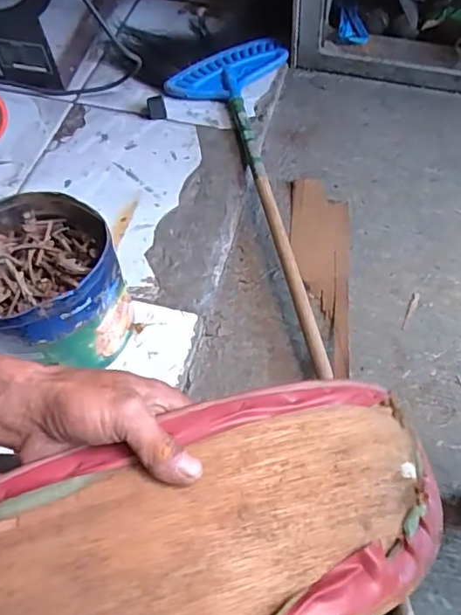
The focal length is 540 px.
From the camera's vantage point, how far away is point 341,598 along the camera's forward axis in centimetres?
33.8

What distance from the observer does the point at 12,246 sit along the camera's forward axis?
541 millimetres

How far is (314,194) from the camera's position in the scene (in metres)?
0.725

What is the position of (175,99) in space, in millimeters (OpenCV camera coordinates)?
(-82, -319, 803)

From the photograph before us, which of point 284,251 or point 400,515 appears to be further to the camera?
point 284,251

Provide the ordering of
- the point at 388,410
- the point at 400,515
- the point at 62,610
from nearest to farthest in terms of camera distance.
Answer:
the point at 62,610 < the point at 400,515 < the point at 388,410

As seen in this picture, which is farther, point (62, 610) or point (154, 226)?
point (154, 226)

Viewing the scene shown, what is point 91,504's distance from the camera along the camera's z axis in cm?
35.4

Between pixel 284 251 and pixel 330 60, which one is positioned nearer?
pixel 284 251

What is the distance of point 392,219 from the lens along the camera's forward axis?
71.1 cm

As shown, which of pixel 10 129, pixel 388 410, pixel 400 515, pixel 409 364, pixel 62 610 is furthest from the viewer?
pixel 10 129

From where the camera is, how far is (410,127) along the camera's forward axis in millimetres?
784

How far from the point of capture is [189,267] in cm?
67.4

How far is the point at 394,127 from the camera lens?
2.578 feet

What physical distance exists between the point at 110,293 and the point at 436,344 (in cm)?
37.4

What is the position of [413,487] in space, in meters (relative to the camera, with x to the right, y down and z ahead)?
(0.137, 0.133, 0.407)

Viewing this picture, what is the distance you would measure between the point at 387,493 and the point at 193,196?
0.470 m

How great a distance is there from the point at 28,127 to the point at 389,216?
533mm

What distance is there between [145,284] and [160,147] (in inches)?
8.77

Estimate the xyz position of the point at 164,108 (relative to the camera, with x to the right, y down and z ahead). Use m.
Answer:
(-0.097, -0.297, 0.785)

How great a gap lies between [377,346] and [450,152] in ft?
1.111

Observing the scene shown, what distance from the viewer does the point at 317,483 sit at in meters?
0.375

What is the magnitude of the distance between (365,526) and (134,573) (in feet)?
0.494
